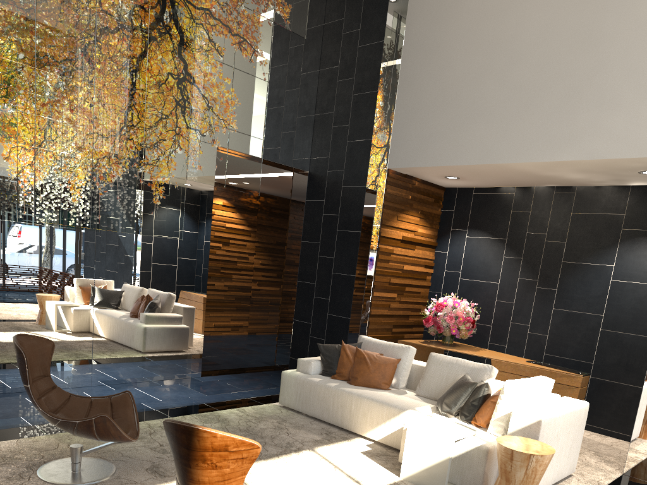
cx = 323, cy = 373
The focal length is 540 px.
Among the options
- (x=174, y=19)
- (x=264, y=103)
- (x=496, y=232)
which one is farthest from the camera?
(x=496, y=232)

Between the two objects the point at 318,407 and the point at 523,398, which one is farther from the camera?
the point at 318,407

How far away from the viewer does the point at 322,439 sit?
5.00m

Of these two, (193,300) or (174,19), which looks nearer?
(174,19)

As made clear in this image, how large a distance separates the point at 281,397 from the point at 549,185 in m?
4.07

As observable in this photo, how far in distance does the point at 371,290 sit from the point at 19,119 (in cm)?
412

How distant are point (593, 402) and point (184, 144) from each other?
208 inches

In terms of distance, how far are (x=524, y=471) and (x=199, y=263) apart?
179 inches

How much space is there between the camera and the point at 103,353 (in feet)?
19.6

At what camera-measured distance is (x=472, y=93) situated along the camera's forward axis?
5.79 meters

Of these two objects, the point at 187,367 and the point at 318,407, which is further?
the point at 187,367

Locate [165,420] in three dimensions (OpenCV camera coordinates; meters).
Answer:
(-0.65, 0.19, 2.26)

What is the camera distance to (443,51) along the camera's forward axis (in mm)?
5989

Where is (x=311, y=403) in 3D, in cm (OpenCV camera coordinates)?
(-13, 31, 560)

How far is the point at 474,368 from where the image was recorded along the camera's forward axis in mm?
5017

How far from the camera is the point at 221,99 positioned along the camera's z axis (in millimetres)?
5301

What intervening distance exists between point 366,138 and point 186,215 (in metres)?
2.44

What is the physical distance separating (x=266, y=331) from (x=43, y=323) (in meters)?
6.23

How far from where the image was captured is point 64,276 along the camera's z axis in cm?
549

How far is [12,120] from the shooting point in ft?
13.4

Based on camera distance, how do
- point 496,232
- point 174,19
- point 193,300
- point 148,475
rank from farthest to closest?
point 496,232, point 193,300, point 174,19, point 148,475

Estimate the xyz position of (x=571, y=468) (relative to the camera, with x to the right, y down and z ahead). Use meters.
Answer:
(2.14, 0.82, 4.69)

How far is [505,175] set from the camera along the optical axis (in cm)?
624
